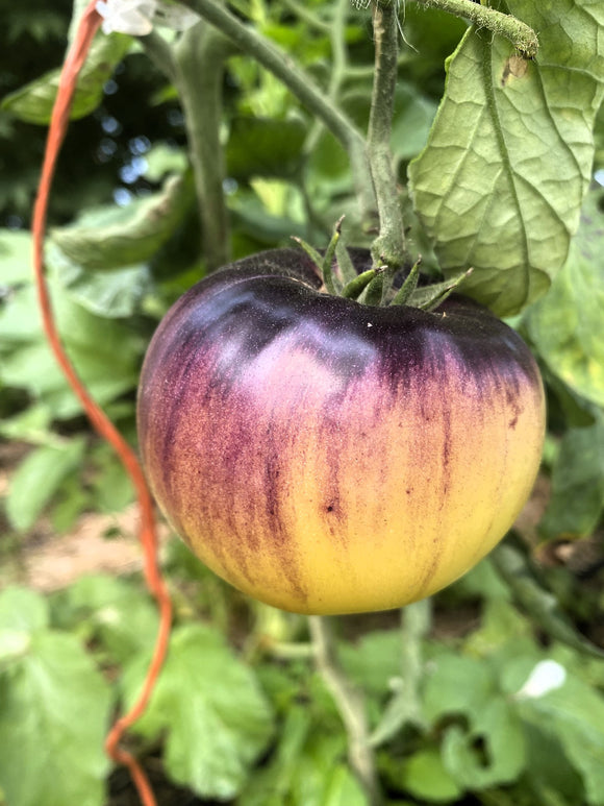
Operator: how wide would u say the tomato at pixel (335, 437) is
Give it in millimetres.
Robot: About 86 millimetres.
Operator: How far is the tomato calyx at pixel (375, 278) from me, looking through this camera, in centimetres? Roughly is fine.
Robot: Looks like 22 centimetres.
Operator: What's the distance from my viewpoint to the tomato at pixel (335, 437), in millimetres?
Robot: Looks like 208 millimetres.
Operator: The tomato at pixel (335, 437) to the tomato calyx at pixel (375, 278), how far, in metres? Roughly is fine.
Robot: About 0.04 metres apart.
